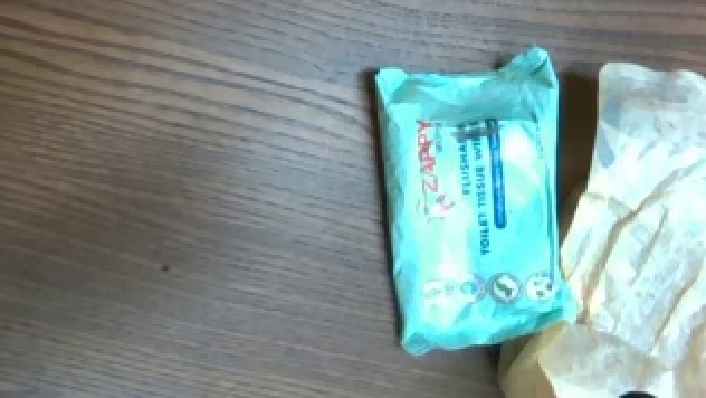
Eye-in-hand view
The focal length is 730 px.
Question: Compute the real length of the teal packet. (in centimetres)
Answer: Approximately 11.9 cm.

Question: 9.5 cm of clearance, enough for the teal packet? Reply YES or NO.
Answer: YES.

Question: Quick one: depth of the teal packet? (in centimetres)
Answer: The teal packet sits about 30.6 cm away.

